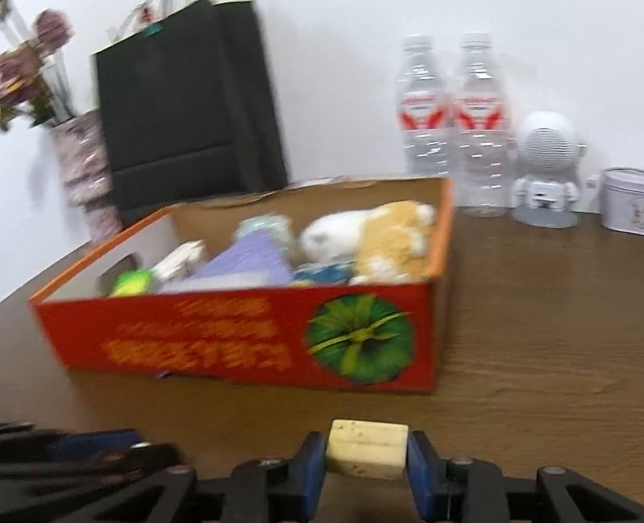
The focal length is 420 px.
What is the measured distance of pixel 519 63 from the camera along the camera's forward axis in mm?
428

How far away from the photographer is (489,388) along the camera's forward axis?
0.210m

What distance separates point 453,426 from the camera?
7.51 inches

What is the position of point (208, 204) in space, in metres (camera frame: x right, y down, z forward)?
(-0.127, -0.066, 0.462)

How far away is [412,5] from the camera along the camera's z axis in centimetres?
44.6

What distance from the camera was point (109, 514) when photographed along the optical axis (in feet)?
0.217

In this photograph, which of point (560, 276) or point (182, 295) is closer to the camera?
point (182, 295)

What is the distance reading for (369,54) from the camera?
49.2cm

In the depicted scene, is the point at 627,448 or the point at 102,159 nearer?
the point at 627,448

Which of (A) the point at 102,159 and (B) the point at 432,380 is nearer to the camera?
(B) the point at 432,380

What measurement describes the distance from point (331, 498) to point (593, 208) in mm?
480

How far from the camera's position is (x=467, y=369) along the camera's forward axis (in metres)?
0.229

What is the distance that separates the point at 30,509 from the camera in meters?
0.092

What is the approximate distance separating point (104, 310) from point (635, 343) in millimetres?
353

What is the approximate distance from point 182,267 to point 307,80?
1.009ft

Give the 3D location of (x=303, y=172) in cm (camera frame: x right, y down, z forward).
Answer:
(-2.7, -12.7, 59.3)

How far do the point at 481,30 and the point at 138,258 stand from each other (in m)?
0.465

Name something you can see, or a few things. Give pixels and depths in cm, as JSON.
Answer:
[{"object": "open red cardboard box", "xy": [252, 331], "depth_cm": 22.8}, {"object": "cream rectangular block", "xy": [367, 448], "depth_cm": 11.8}, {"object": "black bag", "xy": [184, 104], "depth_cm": 48.8}, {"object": "plush toy", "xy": [372, 240], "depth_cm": 31.5}]
